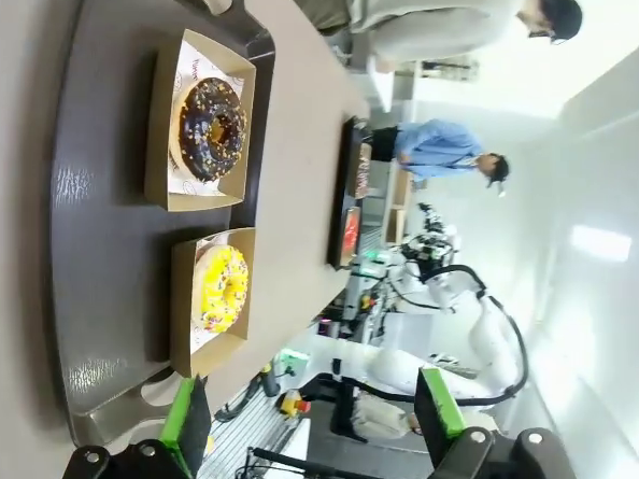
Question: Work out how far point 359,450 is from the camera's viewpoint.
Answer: Around 384.3 centimeters.

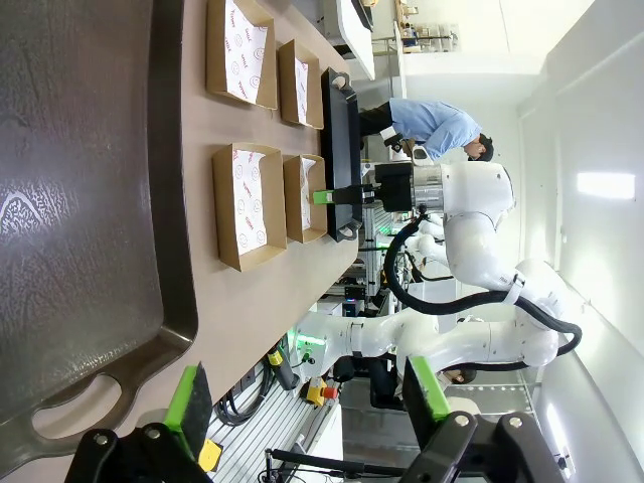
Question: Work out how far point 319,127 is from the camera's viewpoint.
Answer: Around 67.9 centimeters.

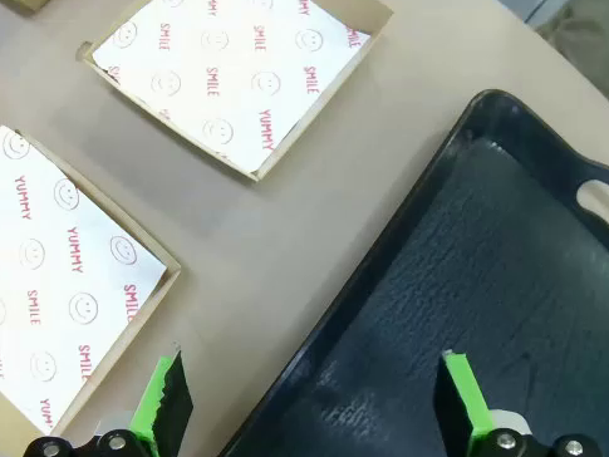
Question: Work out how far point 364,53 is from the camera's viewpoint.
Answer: Around 27.1 centimeters.

